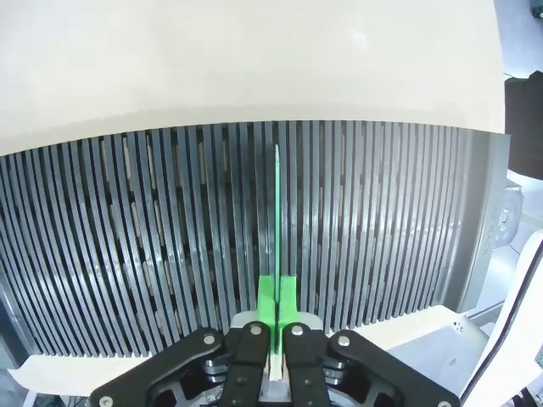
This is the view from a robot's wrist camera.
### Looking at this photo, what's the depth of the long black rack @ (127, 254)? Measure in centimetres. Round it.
I'd estimate 19 cm.

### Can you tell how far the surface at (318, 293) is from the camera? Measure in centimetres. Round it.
That's 24 cm.

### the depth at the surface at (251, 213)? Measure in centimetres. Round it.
Its depth is about 20 cm.

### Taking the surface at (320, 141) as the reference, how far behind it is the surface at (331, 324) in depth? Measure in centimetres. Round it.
5 cm more distance.

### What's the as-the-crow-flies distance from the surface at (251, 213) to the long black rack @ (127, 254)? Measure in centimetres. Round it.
They're about 9 cm apart.

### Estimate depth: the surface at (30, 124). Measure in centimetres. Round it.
17 cm or so.

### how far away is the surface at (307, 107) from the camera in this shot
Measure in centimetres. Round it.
About 21 cm.

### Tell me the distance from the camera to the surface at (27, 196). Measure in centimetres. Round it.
Roughly 16 cm.

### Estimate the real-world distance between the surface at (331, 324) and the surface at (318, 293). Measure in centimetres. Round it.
The distance is about 4 cm.

